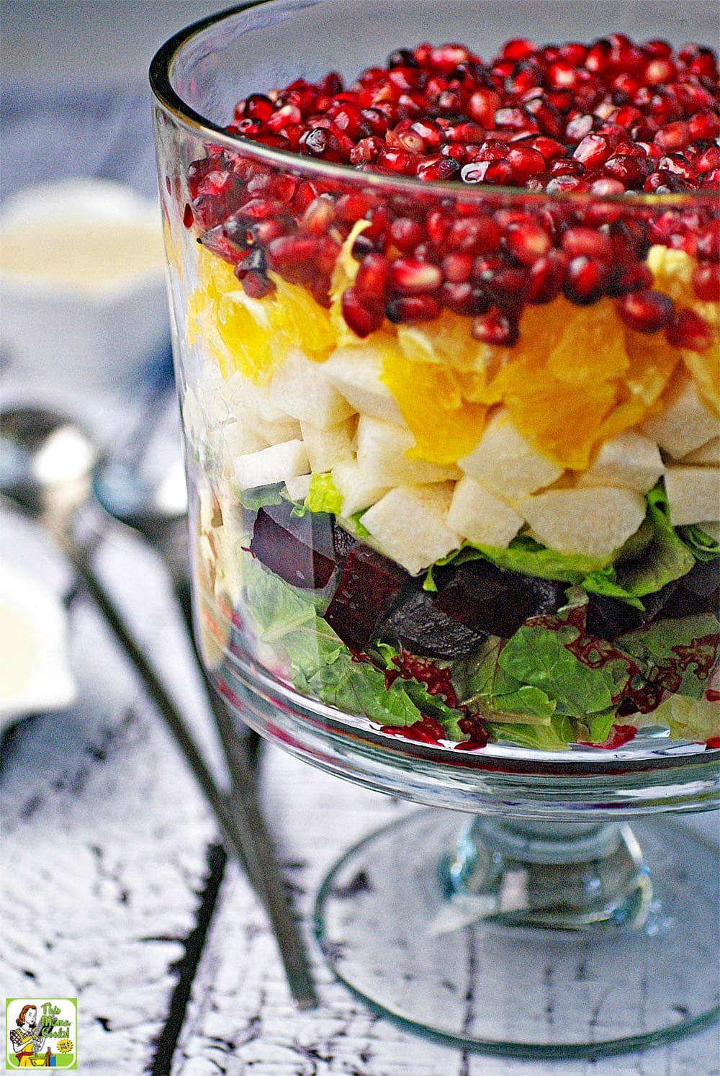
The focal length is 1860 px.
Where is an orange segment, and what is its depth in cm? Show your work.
Location: (433, 408)
Edges: (389, 350), (466, 454)
Span in the image = √((466 − 389)² + (454 − 350)²) = 129 px
Real span ≈ 3.0 cm
Distance from the camera = focal length × real span / span in the image = 1860 × 3.0 / 129 = 43.3 cm
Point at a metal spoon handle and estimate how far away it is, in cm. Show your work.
Location: (227, 814)
Edges: (65, 534), (315, 1005)
Span in the image = √((315 − 65)² + (1005 − 534)²) = 533 px
Real span ≈ 17.6 cm
Distance from the camera = focal length × real span / span in the image = 1860 × 17.6 / 533 = 61.4 cm
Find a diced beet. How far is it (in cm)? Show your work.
Location: (497, 597)
Edges: (437, 597), (563, 599)
Span in the image = √((563 − 437)² + (599 − 597)²) = 126 px
Real span ≈ 3.0 cm
Distance from the camera = focal length × real span / span in the image = 1860 × 3.0 / 126 = 44.3 cm
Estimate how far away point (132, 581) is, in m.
0.774
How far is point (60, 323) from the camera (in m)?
0.909
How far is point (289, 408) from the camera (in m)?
0.449
